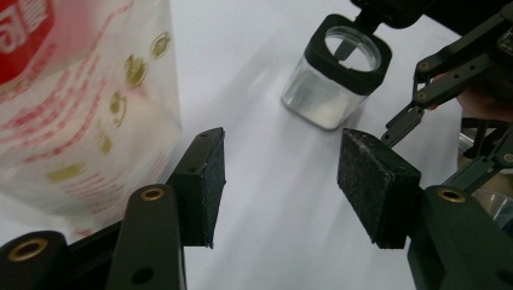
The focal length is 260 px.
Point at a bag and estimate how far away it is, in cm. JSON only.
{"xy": [84, 103], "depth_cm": 9.5}
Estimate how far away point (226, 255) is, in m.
0.209
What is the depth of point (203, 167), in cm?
7.9
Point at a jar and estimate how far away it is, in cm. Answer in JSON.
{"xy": [339, 77], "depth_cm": 22.5}
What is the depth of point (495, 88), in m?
0.187
